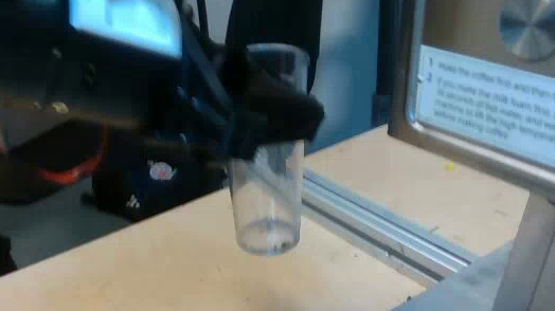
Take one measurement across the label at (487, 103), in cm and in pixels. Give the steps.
True size ≈ 2.4 cm
Opposite edges: (478, 141), (498, 65)
Apparent size = √((498 - 478)² + (141 - 65)²) = 79 px
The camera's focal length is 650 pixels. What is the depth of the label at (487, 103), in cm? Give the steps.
Distance from the camera = focal length · true size / apparent size = 650 · 2.4 / 79 = 19.7 cm
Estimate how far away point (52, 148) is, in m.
0.957
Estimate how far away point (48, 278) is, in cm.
56.0
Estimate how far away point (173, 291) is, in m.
0.531
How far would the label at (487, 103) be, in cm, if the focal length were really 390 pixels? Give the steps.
Distance from the camera = focal length · true size / apparent size = 390 · 2.4 / 79 = 11.8 cm
